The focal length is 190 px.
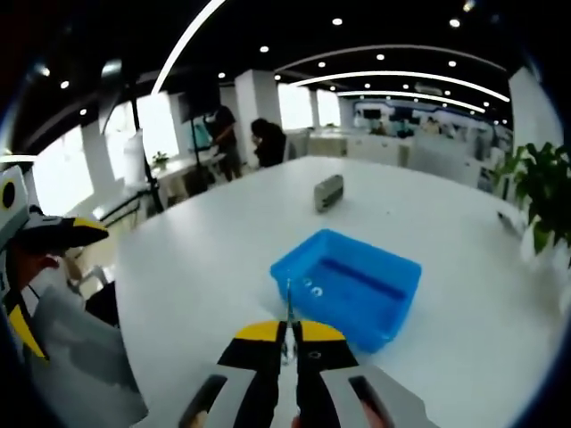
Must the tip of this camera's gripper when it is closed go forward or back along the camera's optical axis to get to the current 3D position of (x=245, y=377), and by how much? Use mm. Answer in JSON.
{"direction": "back", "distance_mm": 78}

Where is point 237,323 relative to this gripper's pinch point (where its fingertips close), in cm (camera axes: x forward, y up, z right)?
(9.9, -6.9, -7.2)

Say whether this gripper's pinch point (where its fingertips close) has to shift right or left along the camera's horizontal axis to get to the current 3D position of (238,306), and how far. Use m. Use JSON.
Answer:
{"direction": "left", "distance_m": 0.076}

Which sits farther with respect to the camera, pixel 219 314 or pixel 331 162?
pixel 331 162

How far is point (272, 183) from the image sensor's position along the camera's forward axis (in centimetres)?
72.7

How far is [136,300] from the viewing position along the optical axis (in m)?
0.25

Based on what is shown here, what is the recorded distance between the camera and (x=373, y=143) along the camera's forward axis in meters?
2.30

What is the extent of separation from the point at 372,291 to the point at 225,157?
2.51 meters

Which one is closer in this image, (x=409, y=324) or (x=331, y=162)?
(x=409, y=324)

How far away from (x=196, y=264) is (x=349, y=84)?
6.68 meters

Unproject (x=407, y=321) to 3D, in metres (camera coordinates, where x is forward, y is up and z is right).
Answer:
(0.190, -0.125, 0.156)

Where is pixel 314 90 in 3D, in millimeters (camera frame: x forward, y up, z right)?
(4955, 4438, 845)

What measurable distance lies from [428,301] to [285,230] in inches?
12.48

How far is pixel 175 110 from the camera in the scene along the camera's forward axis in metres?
3.16

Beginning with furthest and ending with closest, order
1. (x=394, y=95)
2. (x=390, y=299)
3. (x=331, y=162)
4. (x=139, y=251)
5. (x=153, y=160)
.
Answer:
(x=394, y=95) → (x=153, y=160) → (x=331, y=162) → (x=139, y=251) → (x=390, y=299)

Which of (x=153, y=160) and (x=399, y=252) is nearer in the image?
(x=399, y=252)

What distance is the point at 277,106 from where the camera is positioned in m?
3.79

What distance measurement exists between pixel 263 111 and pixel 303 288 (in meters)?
4.30

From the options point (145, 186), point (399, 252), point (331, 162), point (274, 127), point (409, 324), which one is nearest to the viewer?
point (409, 324)

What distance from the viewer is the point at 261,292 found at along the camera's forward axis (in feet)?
0.89

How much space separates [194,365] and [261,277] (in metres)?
0.17

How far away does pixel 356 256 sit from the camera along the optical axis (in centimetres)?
27.3

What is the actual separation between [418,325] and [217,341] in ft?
0.87

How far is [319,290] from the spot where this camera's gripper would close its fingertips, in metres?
0.14

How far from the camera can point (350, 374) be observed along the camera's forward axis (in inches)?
1.92

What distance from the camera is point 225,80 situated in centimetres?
340.3

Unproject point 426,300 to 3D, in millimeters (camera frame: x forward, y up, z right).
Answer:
(208, -108, 204)
